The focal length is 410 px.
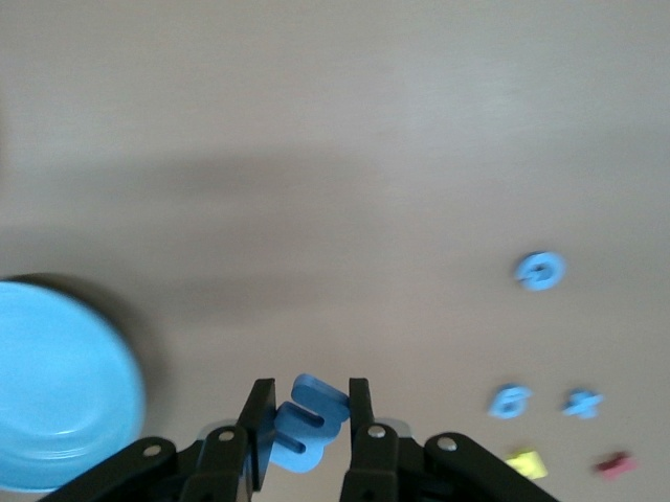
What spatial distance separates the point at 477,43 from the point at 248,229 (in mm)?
220

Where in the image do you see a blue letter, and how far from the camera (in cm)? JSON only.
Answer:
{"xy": [313, 419], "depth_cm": 14.8}

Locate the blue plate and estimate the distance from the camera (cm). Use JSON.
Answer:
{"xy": [53, 387], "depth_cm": 35.2}

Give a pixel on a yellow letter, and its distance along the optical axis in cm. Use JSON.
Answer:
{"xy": [525, 463], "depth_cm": 38.0}

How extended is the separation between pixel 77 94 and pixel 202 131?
94 millimetres

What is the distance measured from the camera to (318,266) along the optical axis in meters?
0.333

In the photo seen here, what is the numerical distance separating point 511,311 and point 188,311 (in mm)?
275

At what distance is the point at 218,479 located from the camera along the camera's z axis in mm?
91

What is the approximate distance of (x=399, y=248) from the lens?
33.0cm

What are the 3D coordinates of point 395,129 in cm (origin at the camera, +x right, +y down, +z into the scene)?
(4.4, -9.3, 30.5)

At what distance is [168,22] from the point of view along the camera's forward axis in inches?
11.18

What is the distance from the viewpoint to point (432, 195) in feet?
1.046

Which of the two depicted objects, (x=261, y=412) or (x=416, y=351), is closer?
(x=261, y=412)

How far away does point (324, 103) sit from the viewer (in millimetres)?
300

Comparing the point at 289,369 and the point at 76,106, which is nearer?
the point at 76,106

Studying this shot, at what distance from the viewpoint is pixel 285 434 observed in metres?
0.151

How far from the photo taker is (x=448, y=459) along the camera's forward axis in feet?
0.333

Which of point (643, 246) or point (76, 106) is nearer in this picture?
point (76, 106)

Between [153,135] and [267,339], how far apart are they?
0.614 ft

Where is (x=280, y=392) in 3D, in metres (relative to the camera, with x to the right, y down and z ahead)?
(-0.052, 0.126, 0.364)
